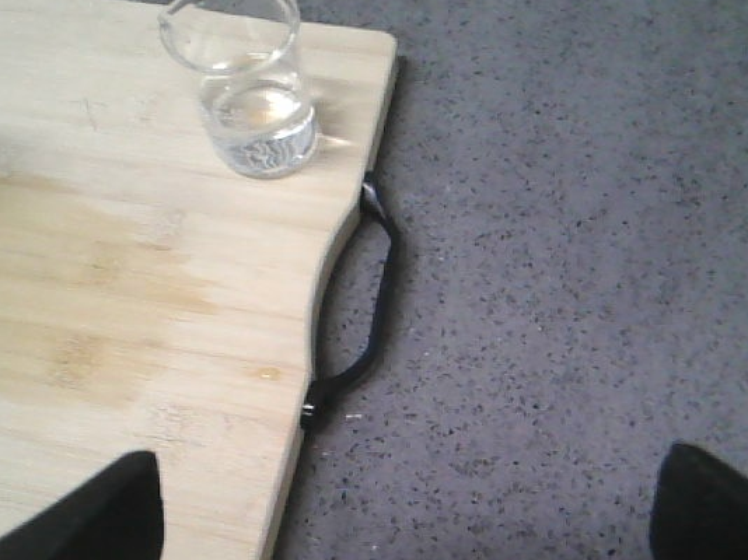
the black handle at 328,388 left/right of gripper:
left
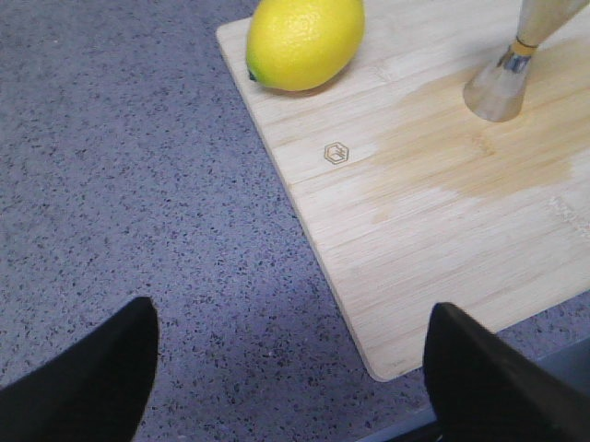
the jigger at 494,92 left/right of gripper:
right
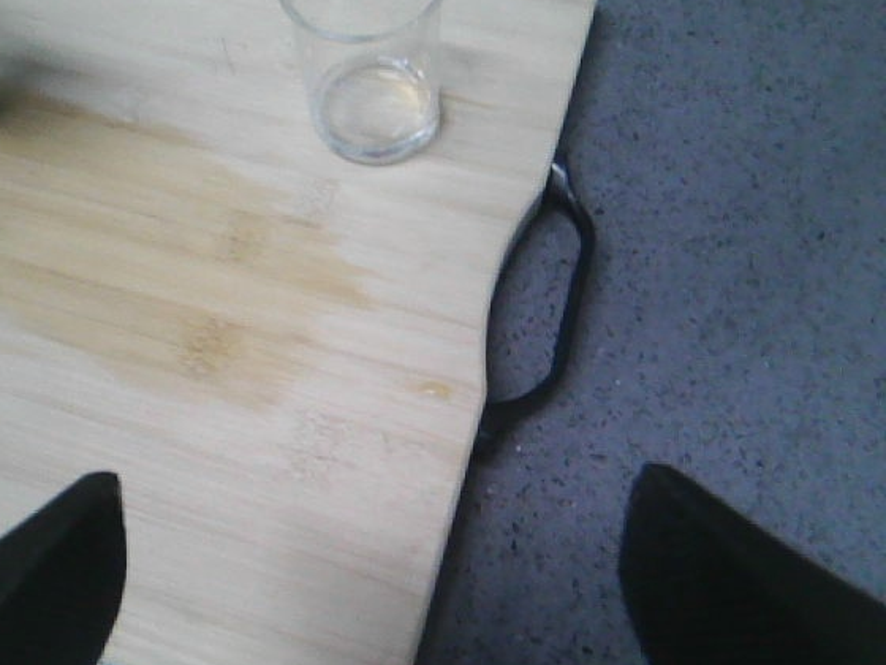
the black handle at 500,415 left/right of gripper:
right
